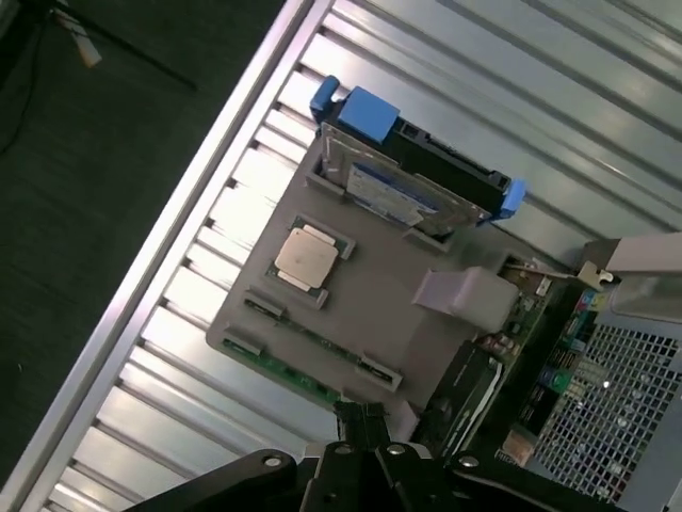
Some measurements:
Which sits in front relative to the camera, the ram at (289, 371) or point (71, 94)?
ram at (289, 371)

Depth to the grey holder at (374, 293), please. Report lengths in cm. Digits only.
36.1

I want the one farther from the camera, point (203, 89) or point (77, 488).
point (203, 89)

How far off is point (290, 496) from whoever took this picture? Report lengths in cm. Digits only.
9.9

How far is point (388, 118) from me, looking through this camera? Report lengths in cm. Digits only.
21.2

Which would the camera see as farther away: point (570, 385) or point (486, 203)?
point (570, 385)

